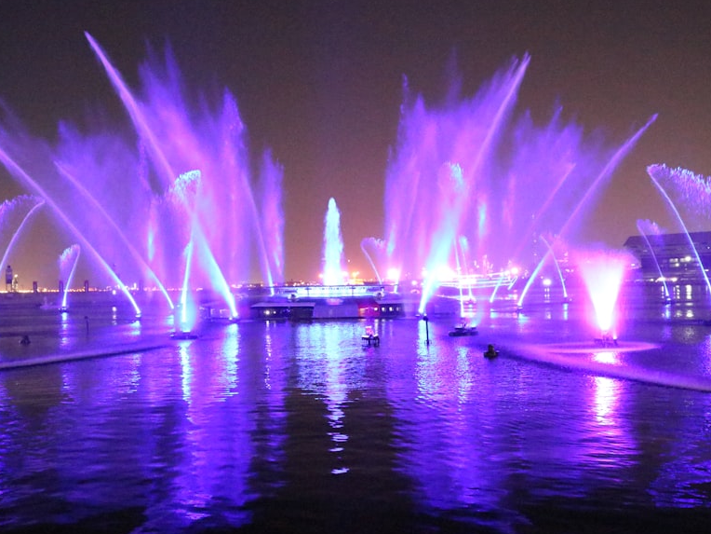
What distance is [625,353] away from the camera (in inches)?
1247

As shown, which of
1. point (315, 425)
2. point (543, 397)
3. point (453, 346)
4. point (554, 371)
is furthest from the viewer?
point (453, 346)

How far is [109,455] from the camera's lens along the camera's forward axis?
1448 centimetres

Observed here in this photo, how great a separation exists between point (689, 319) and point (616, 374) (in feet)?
126

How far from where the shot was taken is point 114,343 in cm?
4658

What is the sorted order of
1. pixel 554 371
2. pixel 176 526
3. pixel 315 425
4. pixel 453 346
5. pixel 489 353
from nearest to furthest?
pixel 176 526, pixel 315 425, pixel 554 371, pixel 489 353, pixel 453 346

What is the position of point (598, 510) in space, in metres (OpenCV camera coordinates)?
(3.49, 3.48, 10.12)

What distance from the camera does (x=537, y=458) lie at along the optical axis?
43.1 feet

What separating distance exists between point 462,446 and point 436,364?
15.6 m

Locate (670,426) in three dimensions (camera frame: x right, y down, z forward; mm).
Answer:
(7076, 3581, 15764)

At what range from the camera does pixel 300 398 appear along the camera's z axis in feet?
70.6

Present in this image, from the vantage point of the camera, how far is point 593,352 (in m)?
32.3

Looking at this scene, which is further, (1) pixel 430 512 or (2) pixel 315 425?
(2) pixel 315 425

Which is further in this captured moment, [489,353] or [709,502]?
[489,353]

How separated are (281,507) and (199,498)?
143cm

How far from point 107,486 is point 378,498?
463 centimetres

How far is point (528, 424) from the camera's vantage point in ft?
54.1

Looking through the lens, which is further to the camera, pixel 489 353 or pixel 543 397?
pixel 489 353

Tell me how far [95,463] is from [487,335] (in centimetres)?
3464

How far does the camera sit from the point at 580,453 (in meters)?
13.5

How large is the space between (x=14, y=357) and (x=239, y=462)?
1135 inches

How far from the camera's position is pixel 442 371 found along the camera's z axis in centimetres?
2764

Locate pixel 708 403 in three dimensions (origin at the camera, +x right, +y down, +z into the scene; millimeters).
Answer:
(9419, 3632, 18659)
